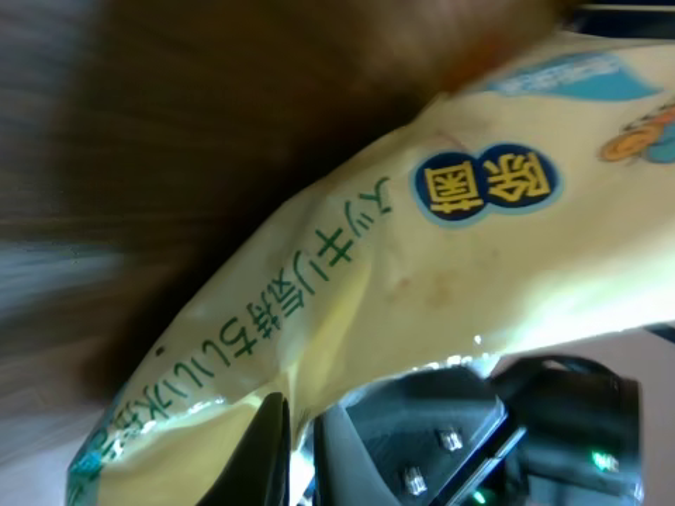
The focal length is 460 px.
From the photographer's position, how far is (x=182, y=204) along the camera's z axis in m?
0.066

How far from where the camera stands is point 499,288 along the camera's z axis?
82mm

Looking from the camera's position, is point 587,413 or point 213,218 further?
point 587,413

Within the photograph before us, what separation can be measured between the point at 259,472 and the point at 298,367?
2.6 centimetres

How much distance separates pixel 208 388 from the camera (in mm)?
85

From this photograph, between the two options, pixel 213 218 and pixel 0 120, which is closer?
pixel 0 120

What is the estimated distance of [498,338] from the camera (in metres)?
0.081

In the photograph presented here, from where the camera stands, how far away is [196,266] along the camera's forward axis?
0.089 metres

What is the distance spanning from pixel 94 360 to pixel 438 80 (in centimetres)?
9.3

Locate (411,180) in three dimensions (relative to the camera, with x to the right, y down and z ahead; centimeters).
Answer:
(1.4, -1.4, 9.0)

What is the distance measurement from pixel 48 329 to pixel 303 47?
56mm

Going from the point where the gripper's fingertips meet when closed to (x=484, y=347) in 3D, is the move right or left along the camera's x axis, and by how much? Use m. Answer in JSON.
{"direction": "right", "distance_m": 0.033}

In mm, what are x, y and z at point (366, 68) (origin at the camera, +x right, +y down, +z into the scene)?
(4, -29, 73)

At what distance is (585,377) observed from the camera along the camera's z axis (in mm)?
220

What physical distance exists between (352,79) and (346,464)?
2.29 inches

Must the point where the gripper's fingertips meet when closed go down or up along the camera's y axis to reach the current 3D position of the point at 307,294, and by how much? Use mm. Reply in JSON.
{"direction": "up", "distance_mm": 26}

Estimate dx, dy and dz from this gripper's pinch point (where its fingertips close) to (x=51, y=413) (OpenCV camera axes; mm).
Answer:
(-55, 2, 1)

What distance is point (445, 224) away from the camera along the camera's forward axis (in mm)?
87

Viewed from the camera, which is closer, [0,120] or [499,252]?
[0,120]

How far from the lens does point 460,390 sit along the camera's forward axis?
0.537 feet

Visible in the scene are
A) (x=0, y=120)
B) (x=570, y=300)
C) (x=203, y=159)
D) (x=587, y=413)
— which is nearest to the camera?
(x=0, y=120)

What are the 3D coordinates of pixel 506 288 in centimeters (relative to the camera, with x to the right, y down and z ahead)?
(3.0, 0.6, 8.2)

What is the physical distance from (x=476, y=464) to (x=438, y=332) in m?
0.122

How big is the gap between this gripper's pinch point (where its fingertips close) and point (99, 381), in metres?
0.048

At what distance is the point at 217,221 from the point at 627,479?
23.2 centimetres

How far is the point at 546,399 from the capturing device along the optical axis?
0.204 m

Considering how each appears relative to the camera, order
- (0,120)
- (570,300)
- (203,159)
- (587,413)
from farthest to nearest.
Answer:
(587,413)
(570,300)
(203,159)
(0,120)
